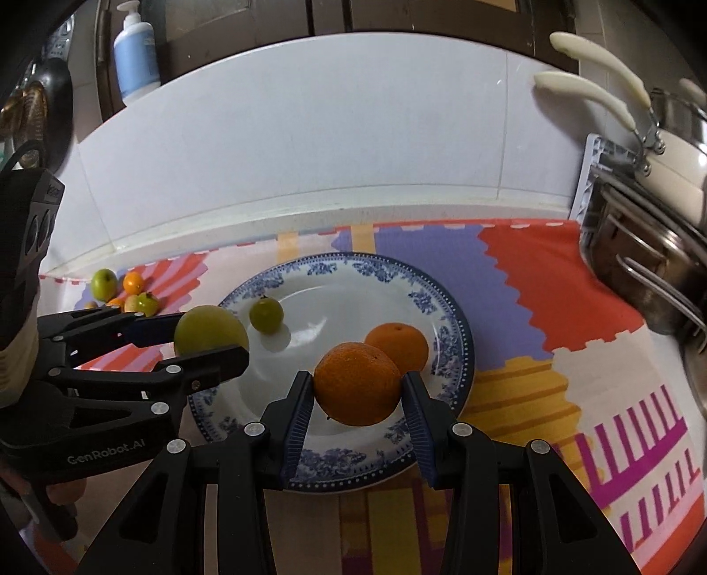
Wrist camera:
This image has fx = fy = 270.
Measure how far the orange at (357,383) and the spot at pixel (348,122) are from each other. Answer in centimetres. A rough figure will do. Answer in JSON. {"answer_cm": 26}
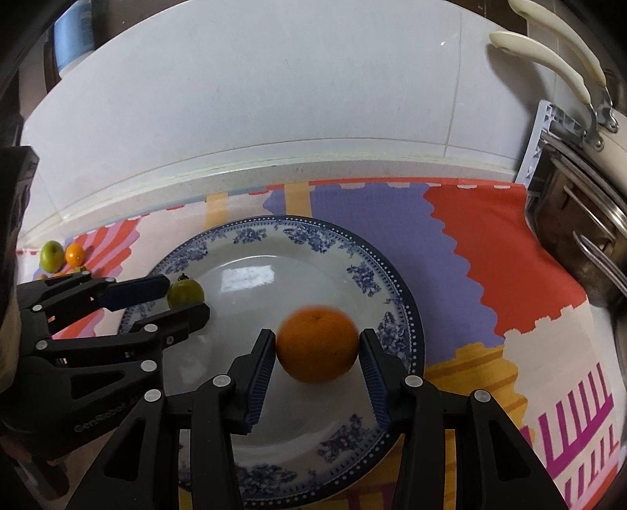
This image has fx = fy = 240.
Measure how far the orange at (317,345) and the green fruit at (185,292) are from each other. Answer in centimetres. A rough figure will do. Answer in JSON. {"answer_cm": 10}
